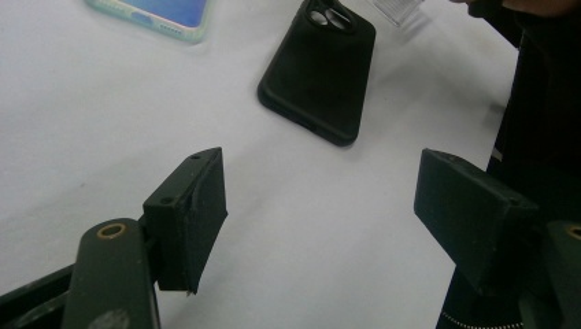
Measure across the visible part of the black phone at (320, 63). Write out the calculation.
True size ≈ 7.5 cm
Edges: (281, 43), (365, 88)
Size in the image = √((365 - 281)² + (88 - 43)²) = 95 px
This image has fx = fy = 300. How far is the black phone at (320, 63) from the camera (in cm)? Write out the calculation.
Distance = focal length × true size / size in the image = 300 × 7.5 / 95 = 23.7 cm
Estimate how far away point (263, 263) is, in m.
0.150
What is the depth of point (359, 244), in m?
0.179
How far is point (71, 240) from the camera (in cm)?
12.2
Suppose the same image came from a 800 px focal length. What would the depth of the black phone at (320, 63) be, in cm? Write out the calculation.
Distance = focal length × true size / size in the image = 800 × 7.5 / 95 = 63.2 cm
